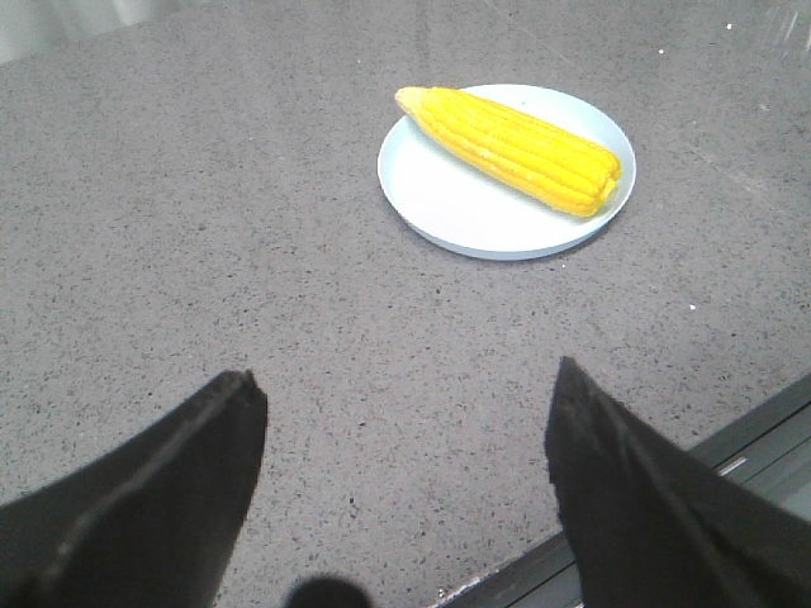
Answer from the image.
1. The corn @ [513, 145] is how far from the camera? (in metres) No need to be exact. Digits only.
0.42
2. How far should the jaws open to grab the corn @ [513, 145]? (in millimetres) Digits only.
49
